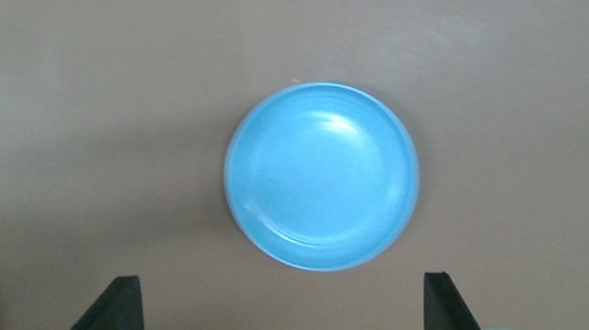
> The light-blue plate at (321, 171): left or right of the hand?
Right, as far as I can tell.
> In the direction the gripper is pointing, how far off is the light-blue plate at (321, 171) in cm?
The light-blue plate at (321, 171): 34.6 cm.
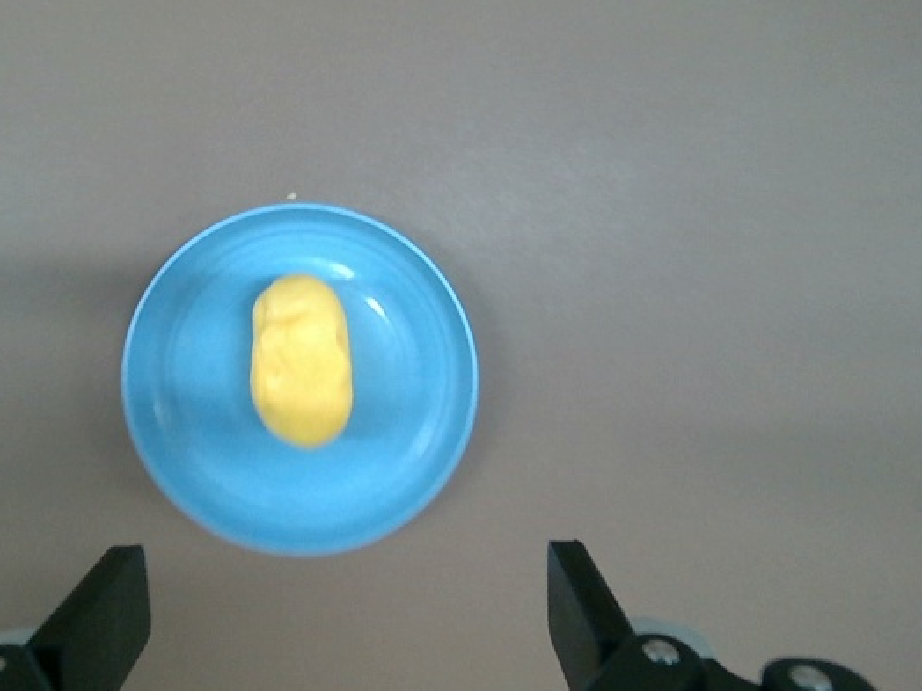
> The light-blue plate at (266, 494): left or right of the hand?
Left, as far as I can tell.
> In the direction the gripper is pointing, how far off is the light-blue plate at (266, 494) in cm?
The light-blue plate at (266, 494): 22.7 cm.
